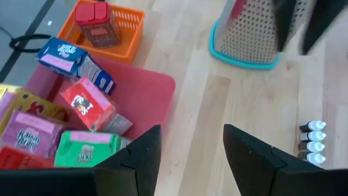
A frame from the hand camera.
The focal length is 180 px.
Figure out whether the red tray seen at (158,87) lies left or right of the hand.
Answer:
left
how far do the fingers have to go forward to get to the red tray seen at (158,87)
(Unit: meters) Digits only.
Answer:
0.230
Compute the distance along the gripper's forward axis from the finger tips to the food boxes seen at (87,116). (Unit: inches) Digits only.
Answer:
4.2
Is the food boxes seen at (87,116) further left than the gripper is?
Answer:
yes
